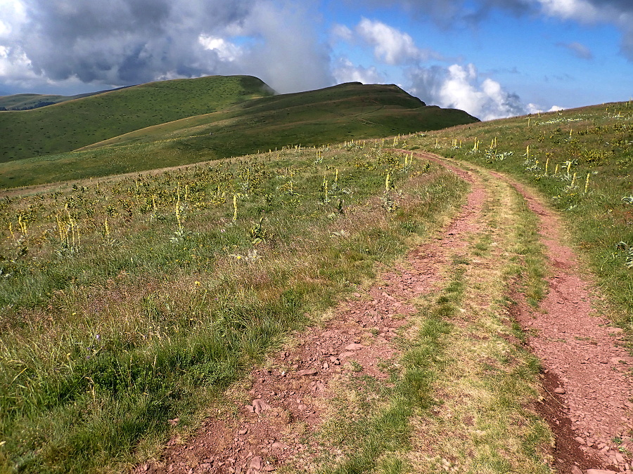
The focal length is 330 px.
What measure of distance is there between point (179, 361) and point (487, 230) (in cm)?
1002

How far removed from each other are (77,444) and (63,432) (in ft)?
0.68

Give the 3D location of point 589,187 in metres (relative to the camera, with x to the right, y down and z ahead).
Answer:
(12.66, -2.31, 15.06)

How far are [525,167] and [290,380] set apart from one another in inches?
903

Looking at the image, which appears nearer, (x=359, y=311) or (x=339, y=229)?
(x=359, y=311)

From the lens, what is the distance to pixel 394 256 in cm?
888

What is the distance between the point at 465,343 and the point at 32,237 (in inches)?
796

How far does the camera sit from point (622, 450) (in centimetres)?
371

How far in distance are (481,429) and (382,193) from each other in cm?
1406

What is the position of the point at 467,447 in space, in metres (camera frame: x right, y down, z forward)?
(1.73, 2.42, 3.73)

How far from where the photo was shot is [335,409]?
14.3ft

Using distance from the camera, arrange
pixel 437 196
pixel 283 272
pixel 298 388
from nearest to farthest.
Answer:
pixel 298 388 → pixel 283 272 → pixel 437 196

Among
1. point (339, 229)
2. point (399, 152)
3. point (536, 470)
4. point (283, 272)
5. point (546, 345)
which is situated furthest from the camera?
point (399, 152)

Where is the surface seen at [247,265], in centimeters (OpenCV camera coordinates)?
(-177, 74, 829)

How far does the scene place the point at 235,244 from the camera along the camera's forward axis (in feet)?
36.4

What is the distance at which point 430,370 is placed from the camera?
4.88 meters

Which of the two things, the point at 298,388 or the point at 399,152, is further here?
the point at 399,152

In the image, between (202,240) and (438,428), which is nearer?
(438,428)

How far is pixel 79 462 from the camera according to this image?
3.42 metres

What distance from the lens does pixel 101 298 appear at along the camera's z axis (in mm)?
7664

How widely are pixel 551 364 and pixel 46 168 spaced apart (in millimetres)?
90218

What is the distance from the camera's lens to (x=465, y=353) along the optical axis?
17.2 ft

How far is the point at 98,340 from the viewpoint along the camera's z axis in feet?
16.6
